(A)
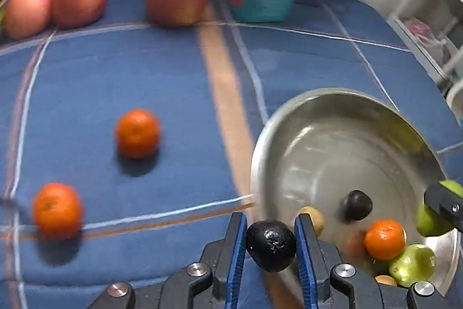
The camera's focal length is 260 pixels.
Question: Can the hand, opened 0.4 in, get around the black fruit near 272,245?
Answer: No.

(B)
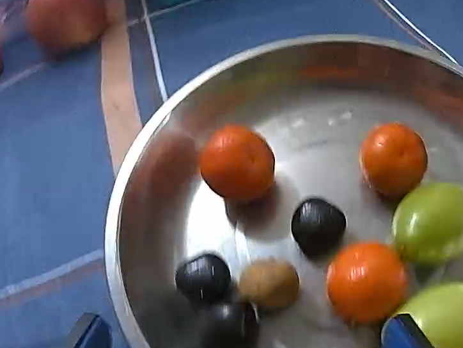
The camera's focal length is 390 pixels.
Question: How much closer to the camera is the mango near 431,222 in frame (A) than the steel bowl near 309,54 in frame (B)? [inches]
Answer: 2.9 in.

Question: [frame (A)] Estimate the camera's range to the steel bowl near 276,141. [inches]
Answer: 8.2 in.

